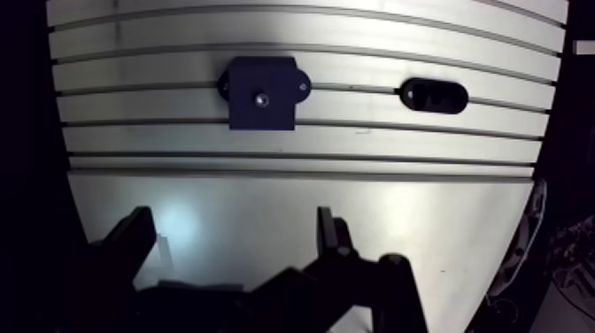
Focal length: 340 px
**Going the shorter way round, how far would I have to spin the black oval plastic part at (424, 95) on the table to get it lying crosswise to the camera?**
about 2°

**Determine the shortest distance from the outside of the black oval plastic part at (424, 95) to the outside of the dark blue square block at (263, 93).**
about 12.1 cm

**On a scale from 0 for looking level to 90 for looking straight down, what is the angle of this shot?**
about 66°

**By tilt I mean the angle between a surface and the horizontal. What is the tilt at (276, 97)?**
about 0°

